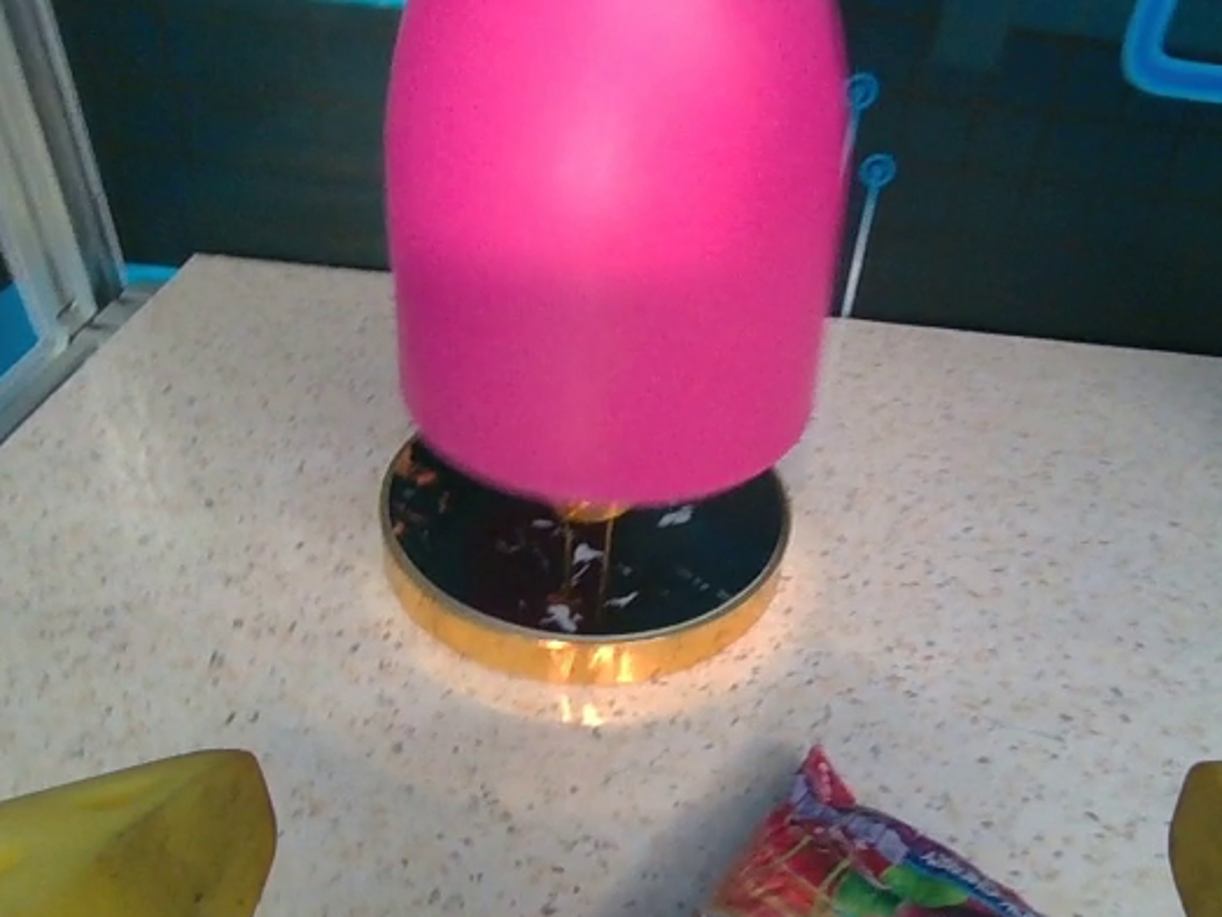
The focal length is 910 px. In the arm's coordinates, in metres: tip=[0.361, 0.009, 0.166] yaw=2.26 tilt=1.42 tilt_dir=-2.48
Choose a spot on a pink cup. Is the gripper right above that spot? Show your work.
Pink cup: at (614, 197)
Going straight down, the gripper lands: below the image
Error right in the image ≈ -0.020 m
Error up in the image ≈ 0.075 m
Image right, in the arm's axes = (cos(yaw), sin(yaw)) = (cos(2.26), sin(2.26)) = (-0.636, 0.772)
Image up, in the arm's axes = (-sin(yaw), cos(yaw)) = (-0.772, -0.636)
Move = error right × image right + error up × image up = -0.020 × (-0.636, 0.772) + 0.075 × (-0.772, -0.636) = (-0.045, -0.063) m
Goal = tip + move = (0.361, 0.009) + (-0.045, -0.063) = (0.316, -0.054) m
Length of the move = √((-0.045)² + (-0.063)²) = 0.077 m
Lined up (within 0.02 m)? 0.077 ≥ 0.02, so no
